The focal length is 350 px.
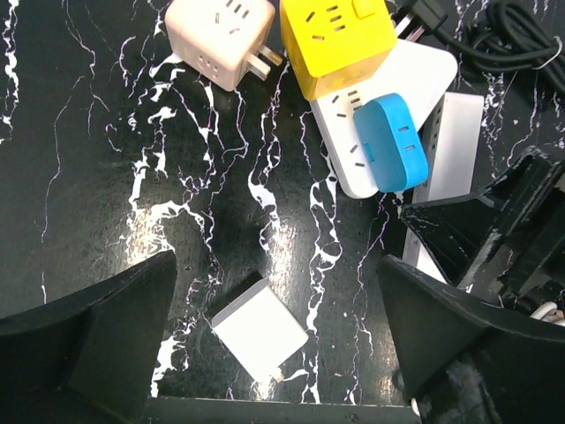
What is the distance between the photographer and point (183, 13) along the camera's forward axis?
0.737 feet

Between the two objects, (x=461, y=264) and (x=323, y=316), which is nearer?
(x=461, y=264)

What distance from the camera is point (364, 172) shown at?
274 mm

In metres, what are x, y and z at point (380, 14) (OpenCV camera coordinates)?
(0.059, -0.121, 0.206)

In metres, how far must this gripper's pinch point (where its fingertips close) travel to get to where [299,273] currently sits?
0.154

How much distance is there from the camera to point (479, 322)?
0.248 feet

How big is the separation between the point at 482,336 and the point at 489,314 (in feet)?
0.043

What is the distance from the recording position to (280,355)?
26.5cm

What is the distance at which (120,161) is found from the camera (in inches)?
10.64

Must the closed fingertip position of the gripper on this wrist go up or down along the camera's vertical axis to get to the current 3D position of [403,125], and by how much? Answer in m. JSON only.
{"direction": "up", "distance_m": 0.078}

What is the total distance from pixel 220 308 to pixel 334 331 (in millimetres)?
103

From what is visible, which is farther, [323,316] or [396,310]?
[323,316]

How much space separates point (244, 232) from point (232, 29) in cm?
15.2

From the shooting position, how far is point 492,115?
33.7cm

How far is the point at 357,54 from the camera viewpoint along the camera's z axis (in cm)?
21.0

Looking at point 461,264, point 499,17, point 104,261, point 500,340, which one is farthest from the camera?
point 499,17

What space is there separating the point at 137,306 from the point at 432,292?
0.089 metres

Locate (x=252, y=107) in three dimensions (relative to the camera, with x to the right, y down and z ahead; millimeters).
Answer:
(-27, -91, 291)

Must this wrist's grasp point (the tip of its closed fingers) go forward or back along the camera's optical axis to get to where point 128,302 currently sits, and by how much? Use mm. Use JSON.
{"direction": "back", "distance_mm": 49}

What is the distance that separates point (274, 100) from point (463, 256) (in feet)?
0.627

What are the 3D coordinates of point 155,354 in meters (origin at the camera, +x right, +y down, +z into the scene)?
(-0.046, 0.051, 0.124)

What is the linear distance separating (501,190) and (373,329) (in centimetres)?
17.3

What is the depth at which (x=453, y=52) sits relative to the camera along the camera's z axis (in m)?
0.329

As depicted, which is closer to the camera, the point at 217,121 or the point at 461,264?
the point at 461,264

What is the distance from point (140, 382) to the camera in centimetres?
11.1

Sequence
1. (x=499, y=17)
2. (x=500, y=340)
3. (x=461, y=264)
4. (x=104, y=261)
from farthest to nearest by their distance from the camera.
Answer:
(x=499, y=17), (x=104, y=261), (x=461, y=264), (x=500, y=340)

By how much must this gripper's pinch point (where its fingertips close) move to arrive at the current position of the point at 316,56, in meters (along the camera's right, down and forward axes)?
(0.022, -0.117, 0.060)
